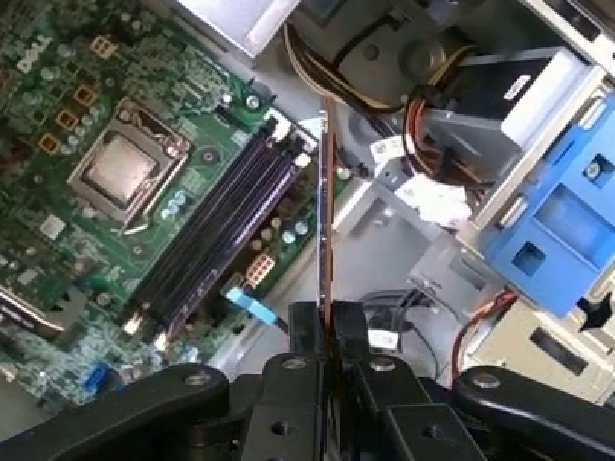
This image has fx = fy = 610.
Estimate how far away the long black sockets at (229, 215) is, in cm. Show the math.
Actual size ~ 14.3 cm
Endpoints: (151, 318), (290, 138)
Size in the image = sqrt((290 - 151)**2 + (318 - 138)**2) = 227 px
Distance from the camera = focal length * actual size / size in the image = 610 * 14.3 / 227 = 38.4 cm
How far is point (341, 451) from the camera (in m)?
0.13
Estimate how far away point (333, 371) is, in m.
0.14
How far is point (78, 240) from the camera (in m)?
0.38
